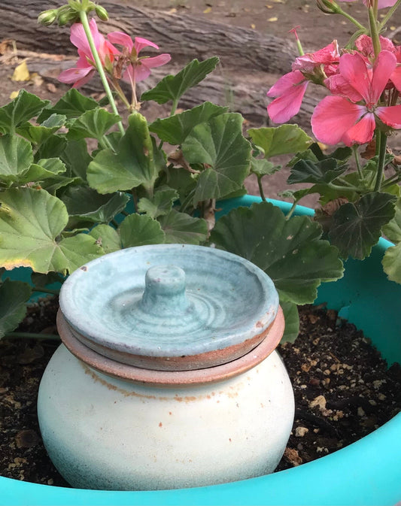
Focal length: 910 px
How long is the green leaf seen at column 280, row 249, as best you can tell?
~9.6 cm

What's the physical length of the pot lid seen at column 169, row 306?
~12.6 cm

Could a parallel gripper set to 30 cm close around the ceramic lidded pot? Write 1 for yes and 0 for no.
1

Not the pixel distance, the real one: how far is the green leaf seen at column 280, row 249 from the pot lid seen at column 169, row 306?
~17.3 cm

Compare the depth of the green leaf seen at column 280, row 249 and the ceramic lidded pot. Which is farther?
The green leaf

